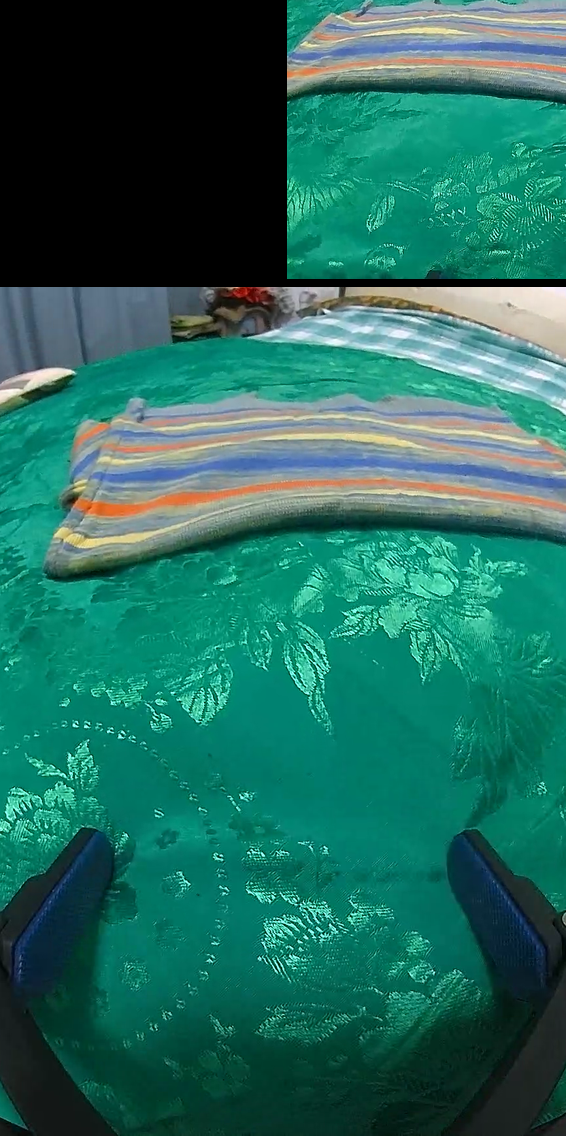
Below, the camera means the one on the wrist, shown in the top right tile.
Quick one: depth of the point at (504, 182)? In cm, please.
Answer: The camera is separated from the point at (504, 182) by 12.5 cm.
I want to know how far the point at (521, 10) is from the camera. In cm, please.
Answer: From where the picture was taken, the point at (521, 10) is about 33.4 cm away.
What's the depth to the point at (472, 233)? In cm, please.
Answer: Relative to the camera, the point at (472, 233) sits at a depth of 10.8 cm.
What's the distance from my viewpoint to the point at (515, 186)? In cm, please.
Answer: In this image, the depth of the point at (515, 186) is roughly 12.2 cm.
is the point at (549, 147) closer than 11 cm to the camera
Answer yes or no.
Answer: no
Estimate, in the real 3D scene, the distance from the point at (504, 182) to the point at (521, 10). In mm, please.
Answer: The distance from the point at (504, 182) to the point at (521, 10) is 284 mm.
